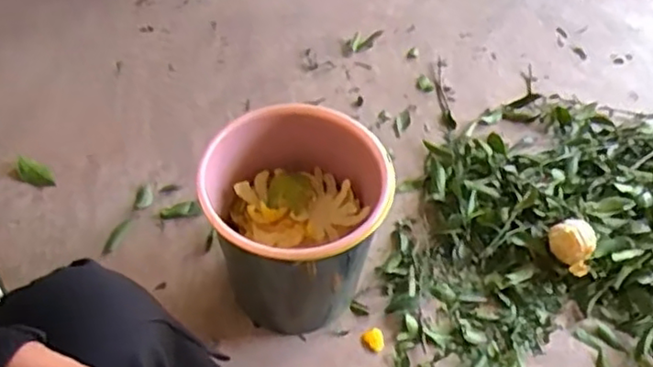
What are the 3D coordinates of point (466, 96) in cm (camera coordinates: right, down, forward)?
(25.4, -15.7, 117.7)

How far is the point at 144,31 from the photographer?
3.973 ft

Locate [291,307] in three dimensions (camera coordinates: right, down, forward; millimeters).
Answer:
(-45, 160, 833)

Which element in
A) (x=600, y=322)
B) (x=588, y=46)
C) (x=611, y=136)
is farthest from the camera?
(x=588, y=46)

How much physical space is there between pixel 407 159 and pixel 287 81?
267 millimetres

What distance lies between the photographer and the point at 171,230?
969 mm

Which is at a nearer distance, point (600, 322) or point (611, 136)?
point (600, 322)

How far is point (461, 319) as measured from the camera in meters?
0.893

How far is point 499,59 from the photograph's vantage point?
1245 millimetres

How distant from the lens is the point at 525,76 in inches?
47.71

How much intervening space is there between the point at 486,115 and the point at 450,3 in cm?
31.6

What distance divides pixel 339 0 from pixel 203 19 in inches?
10.70

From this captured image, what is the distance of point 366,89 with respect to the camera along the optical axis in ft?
3.831

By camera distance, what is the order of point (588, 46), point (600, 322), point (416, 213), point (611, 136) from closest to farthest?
point (600, 322) → point (416, 213) → point (611, 136) → point (588, 46)

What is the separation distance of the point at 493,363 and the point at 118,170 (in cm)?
62.8

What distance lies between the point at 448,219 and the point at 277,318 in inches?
11.95

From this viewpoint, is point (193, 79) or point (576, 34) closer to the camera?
point (193, 79)

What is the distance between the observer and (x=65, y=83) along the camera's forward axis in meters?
1.129

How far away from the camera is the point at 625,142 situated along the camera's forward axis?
1.104 m

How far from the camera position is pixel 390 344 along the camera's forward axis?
0.867 m

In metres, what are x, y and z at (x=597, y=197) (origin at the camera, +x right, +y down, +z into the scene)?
(0.423, 0.022, 1.012)

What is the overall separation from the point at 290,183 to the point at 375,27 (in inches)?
21.09

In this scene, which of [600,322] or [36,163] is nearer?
[600,322]
